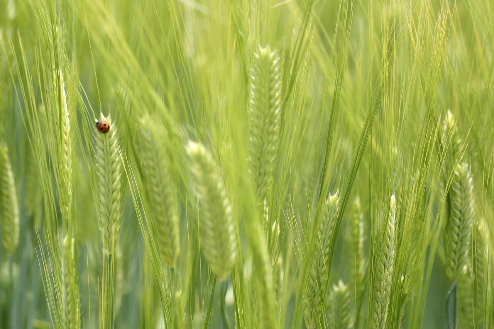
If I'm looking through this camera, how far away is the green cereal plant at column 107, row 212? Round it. 27 centimetres
